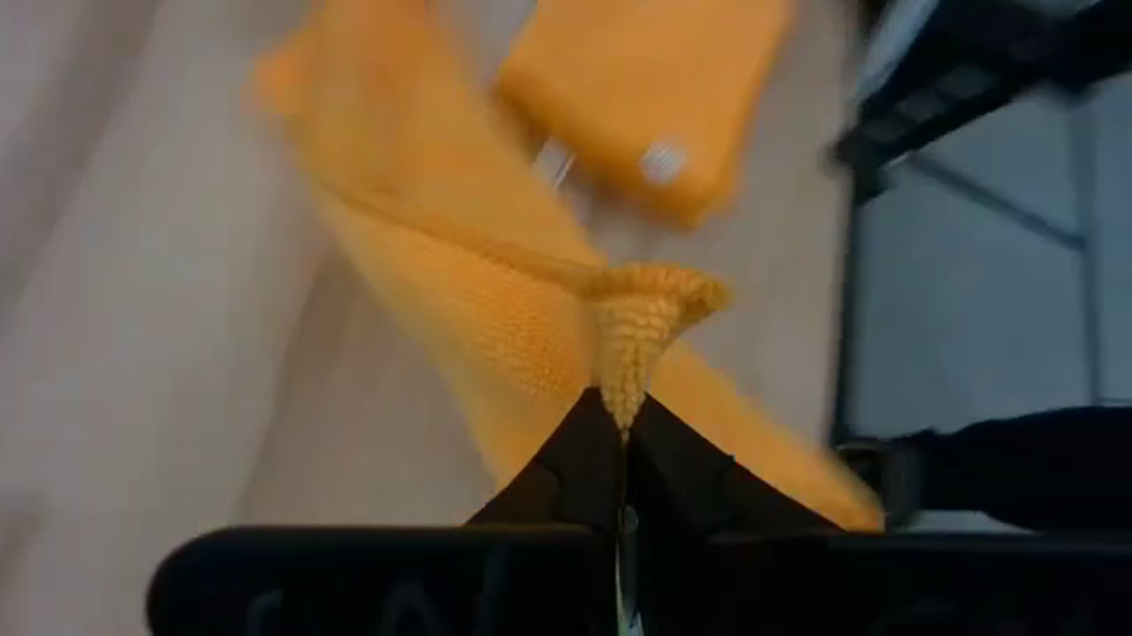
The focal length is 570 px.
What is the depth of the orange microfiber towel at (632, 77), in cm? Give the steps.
Actual size ≈ 15.4 cm
Opposite edges: (519, 39), (748, 117)
Apparent size = √((748 − 519)² + (117 − 39)²) = 242 px
Depth = focal length × actual size / apparent size = 570 × 15.4 / 242 = 36.3 cm
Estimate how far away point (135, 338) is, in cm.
25.9
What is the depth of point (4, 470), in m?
0.235
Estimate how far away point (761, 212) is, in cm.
40.6
